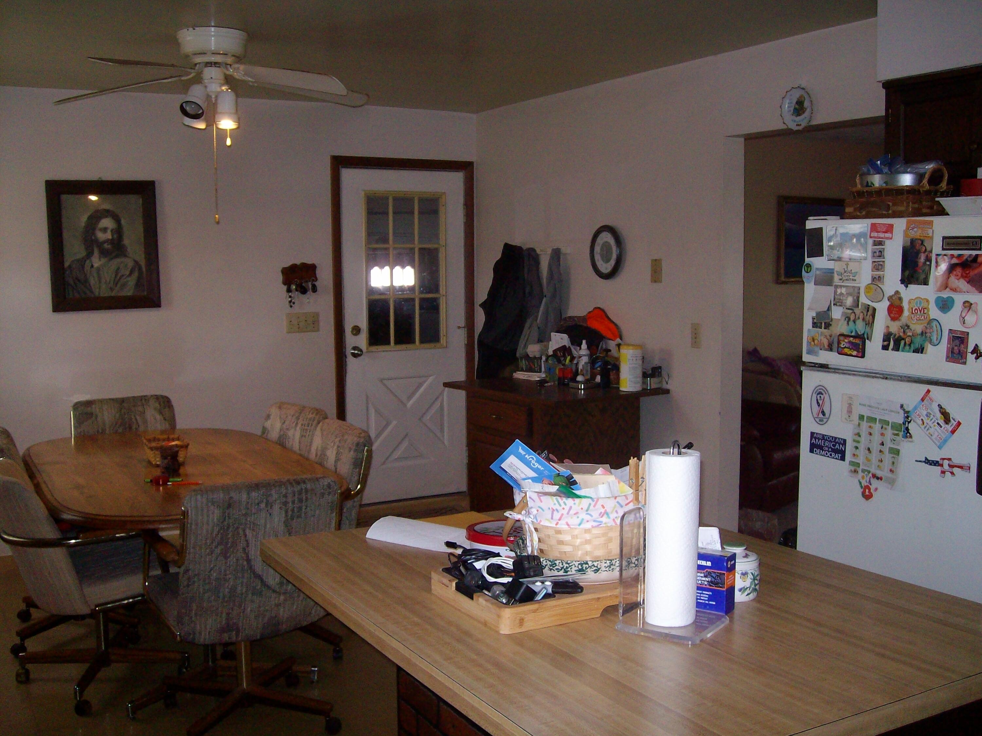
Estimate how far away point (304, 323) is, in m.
5.702
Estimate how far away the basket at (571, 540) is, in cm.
183.0
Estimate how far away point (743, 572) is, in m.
1.699
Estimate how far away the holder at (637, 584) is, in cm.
162.9
